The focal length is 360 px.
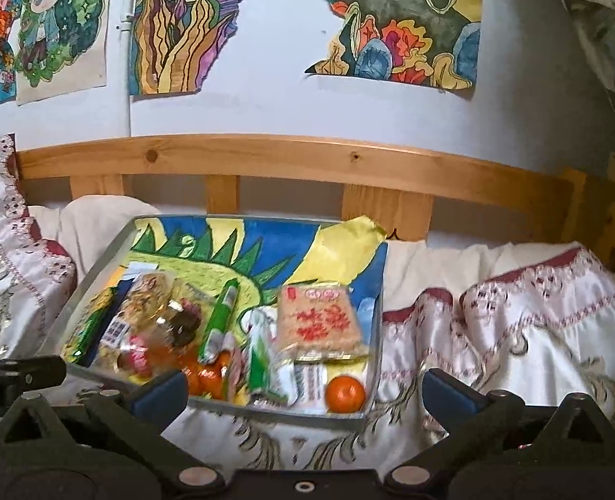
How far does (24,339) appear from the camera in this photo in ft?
1.060

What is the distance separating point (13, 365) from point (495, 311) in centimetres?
36.0

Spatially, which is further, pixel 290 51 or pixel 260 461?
pixel 290 51

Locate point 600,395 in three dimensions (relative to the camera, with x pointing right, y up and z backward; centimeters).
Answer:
(22.9, -10.6, -19.5)

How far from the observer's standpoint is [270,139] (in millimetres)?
449

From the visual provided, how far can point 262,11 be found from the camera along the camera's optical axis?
441mm

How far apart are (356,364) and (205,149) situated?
0.337 metres

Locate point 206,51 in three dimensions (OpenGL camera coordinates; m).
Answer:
(-0.149, 0.300, -0.472)

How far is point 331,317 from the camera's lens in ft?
1.080

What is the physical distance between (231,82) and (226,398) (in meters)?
0.430

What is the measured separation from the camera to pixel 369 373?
29.5cm

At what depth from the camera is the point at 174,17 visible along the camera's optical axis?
451 mm

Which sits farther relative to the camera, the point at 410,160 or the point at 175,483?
the point at 410,160

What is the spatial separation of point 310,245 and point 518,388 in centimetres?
29.6

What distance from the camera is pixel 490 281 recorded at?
1.044ft

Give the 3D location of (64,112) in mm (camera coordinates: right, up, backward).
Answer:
(-448, 267, -531)

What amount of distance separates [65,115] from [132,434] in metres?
0.691

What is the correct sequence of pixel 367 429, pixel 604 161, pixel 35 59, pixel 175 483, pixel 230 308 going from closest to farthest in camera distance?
pixel 175 483 → pixel 367 429 → pixel 230 308 → pixel 604 161 → pixel 35 59

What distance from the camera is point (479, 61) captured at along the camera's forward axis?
423 mm

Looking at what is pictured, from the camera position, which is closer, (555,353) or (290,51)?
(555,353)

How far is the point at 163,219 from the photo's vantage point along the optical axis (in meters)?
0.487

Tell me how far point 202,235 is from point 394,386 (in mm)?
313

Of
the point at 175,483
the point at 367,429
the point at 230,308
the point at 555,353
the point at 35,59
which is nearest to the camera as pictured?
the point at 175,483
